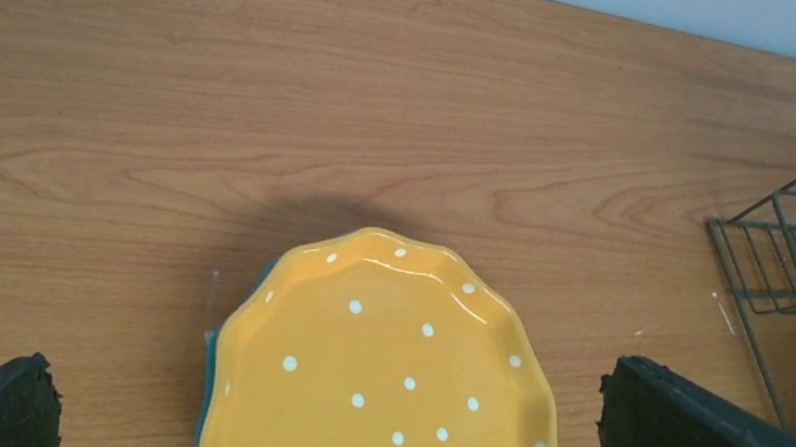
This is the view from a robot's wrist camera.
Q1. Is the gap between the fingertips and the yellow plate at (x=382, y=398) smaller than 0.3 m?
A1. yes

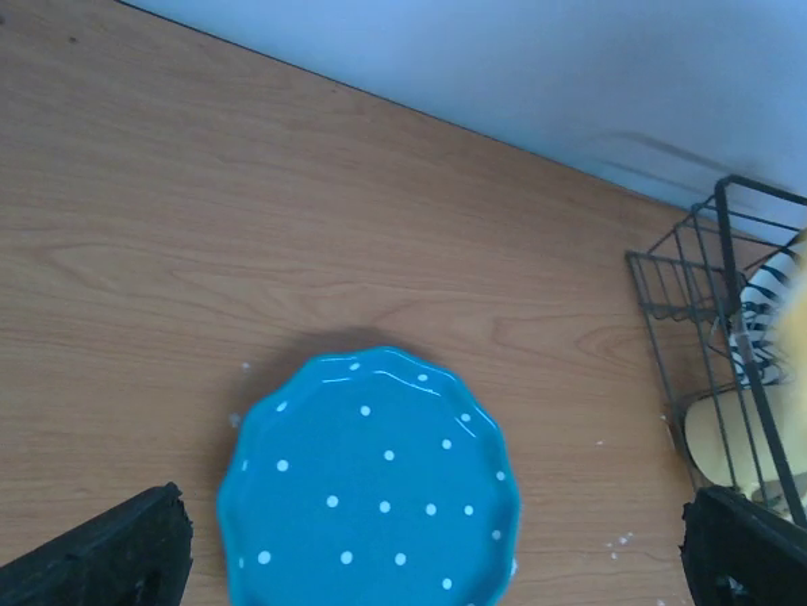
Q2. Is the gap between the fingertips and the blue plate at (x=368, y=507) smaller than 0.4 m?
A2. yes

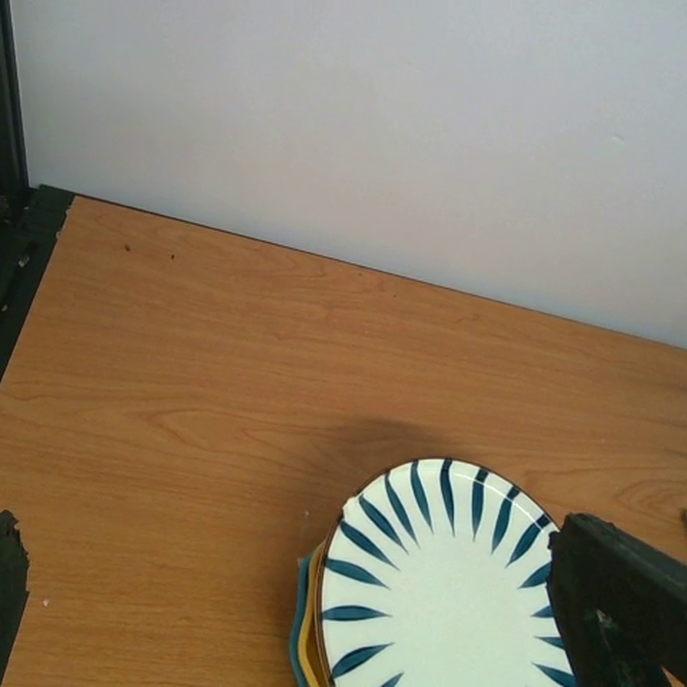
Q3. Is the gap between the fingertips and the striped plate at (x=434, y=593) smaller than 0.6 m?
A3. yes

